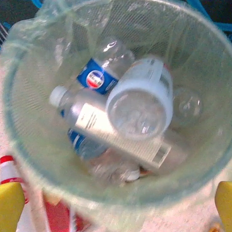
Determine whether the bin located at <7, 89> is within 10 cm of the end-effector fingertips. No.
